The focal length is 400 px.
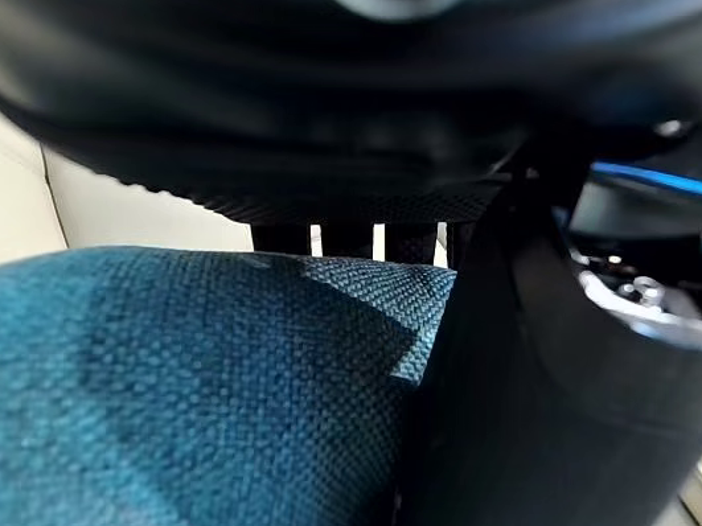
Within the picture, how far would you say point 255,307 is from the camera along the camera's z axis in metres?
0.08

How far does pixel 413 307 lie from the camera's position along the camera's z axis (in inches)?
3.47

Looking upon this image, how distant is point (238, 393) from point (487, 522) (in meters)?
0.05

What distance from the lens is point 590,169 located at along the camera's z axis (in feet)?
0.17

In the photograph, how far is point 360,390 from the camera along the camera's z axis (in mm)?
77

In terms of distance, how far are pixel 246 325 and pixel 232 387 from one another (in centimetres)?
1.2

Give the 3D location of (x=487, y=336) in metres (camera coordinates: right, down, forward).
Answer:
(0.021, 0.011, 0.059)

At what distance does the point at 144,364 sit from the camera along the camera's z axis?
0.235ft

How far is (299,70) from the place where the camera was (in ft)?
0.16

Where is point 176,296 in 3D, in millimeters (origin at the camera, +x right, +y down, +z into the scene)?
(-33, 6, 80)

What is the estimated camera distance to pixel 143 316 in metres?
0.08

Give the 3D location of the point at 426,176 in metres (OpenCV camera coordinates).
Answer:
(0.012, -0.013, 0.061)

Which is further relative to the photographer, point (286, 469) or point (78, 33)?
point (286, 469)

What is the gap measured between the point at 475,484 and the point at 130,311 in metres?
0.07

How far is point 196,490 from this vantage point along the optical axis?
0.07 metres

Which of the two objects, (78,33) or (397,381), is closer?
(78,33)

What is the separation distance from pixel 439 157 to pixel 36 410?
7.2cm

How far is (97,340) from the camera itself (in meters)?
0.07

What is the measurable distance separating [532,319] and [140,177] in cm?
6.4

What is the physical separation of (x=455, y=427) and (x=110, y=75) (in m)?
0.07
